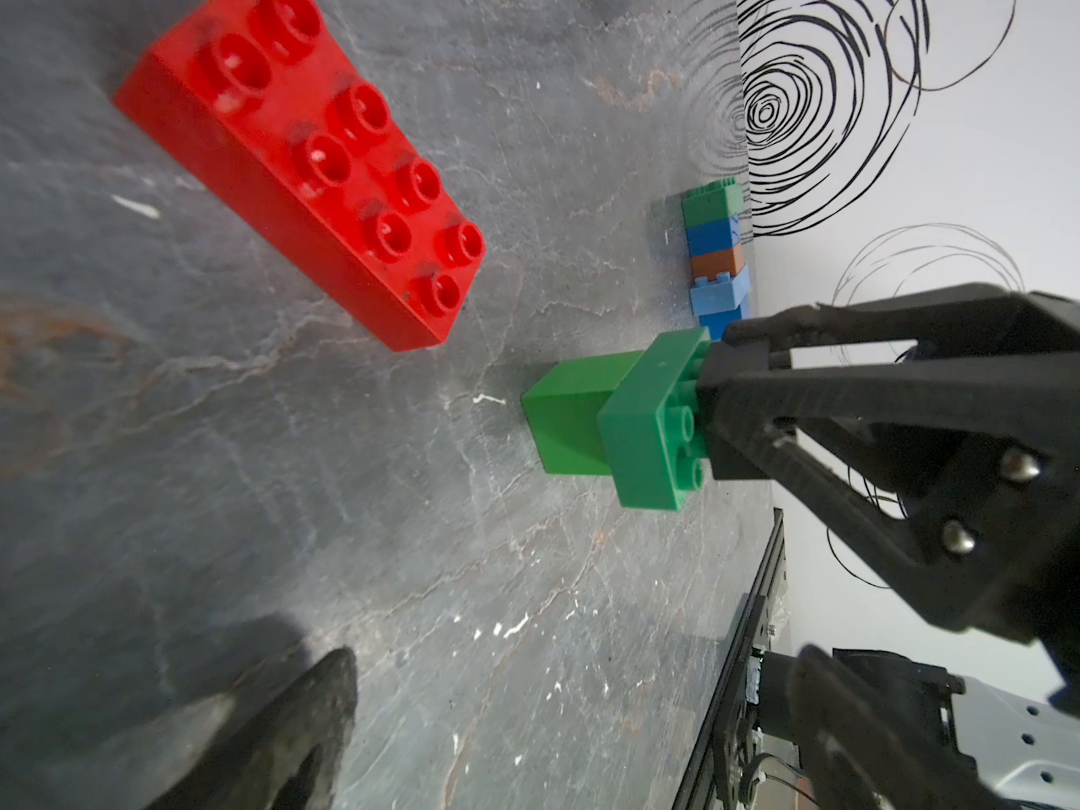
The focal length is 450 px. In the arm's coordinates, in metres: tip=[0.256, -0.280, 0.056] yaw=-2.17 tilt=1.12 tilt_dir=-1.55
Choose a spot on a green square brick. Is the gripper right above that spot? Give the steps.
Green square brick: pixel (565, 420)
Going straight down, the gripper lands at: (411, 621)
Gap right in the image ≈ 0.052 m
Gap up in the image ≈ 0.052 m
Image right, in the arm's axes = (cos(yaw), sin(yaw)) = (cos(-2.17), sin(-2.17)) = (-0.564, -0.826)
Image up, in the arm's axes = (-sin(yaw), cos(yaw)) = (0.826, -0.564)
Move = gap right × image right + gap up × image up = 0.052 × (-0.564, -0.826) + 0.052 × (0.826, -0.564) = (0.014, -0.072) m
New position = tip + move = (0.256, -0.280) + (0.014, -0.072) = (0.270, -0.352) m
Distance to move = √(0.014² + (-0.072)²) = 0.073 m
Lined up (within 0.02 m)? 0.073 ≥ 0.02, so no
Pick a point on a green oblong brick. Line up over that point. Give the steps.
Green oblong brick: pixel (649, 427)
Going straight down, the gripper lands at: (411, 621)
Gap right in the image ≈ 0.034 m
Gap up in the image ≈ 0.048 m
Image right, in the arm's axes = (cos(yaw), sin(yaw)) = (cos(-2.17), sin(-2.17)) = (-0.564, -0.826)
Image up, in the arm's axes = (-sin(yaw), cos(yaw)) = (0.826, -0.564)
Move = gap right × image right + gap up × image up = 0.034 × (-0.564, -0.826) + 0.048 × (0.826, -0.564) = (0.020, -0.055) m
New position = tip + move = (0.256, -0.280) + (0.020, -0.055) = (0.276, -0.335) m
Distance to move = √(0.020² + (-0.055)²) = 0.059 m
Lined up already (within 0.02 m)? 0.059 ≥ 0.02, so no
